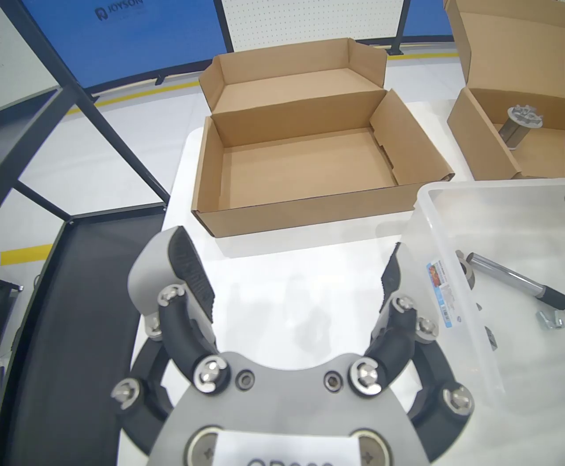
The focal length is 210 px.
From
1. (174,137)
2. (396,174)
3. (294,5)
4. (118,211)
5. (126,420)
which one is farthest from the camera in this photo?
(174,137)

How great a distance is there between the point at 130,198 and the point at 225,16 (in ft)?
3.297

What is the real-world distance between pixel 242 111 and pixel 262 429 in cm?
39.4

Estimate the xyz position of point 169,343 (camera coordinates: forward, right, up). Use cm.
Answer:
(7.7, -4.0, -4.0)

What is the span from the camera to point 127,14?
1361 mm

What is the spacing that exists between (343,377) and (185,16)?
2233 mm

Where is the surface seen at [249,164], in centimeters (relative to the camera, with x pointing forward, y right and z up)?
(37.7, -4.8, 12.6)

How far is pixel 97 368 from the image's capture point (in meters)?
0.388

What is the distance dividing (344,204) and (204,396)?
256mm

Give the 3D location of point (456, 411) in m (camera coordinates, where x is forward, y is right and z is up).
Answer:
(0.061, 0.057, -0.057)

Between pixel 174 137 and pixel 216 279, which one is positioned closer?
pixel 216 279

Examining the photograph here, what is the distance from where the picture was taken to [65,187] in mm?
1207

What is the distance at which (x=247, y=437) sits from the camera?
5.3 cm

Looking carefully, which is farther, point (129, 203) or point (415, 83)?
point (415, 83)

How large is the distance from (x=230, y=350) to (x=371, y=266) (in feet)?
0.660

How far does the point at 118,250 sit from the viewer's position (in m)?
0.531

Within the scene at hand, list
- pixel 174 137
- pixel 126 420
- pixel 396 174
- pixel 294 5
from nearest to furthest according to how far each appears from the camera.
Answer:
pixel 126 420, pixel 396 174, pixel 294 5, pixel 174 137

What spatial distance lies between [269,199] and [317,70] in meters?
0.376

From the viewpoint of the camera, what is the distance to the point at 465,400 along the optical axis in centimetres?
6.4

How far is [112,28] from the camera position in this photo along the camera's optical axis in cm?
141.0

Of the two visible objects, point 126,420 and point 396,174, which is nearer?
point 126,420

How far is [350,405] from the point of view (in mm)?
58

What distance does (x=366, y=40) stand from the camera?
103.9 centimetres
